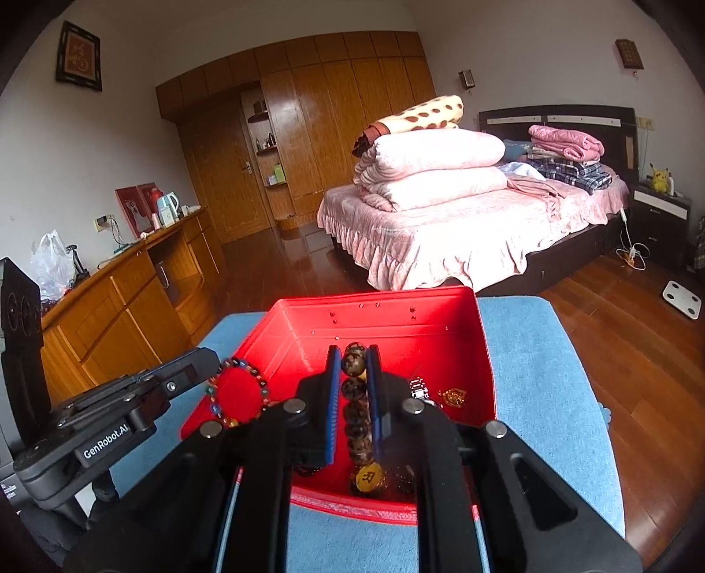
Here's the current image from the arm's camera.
how far away is the surface at (180, 122) from the camera in this shot
Give it in metres. Reply in plain English.
=> Estimated at 2.70 m.
Estimate the camera's range to the amber bead at pixel (368, 478). Give it in metres. Reply in plain English.
=> 0.18 m or so.
Give me the depth of the surface at (215, 159). Give it in metres. Reply in plain English.
=> About 3.13 m.
Work out which of the surface at (324, 508) and the surface at (302, 169) is closer to the camera. Reply in plain English.
=> The surface at (324, 508).
Pick the farther one: the surface at (416, 273) or the surface at (497, 139). Reply in plain English.
=> Probably the surface at (497, 139).
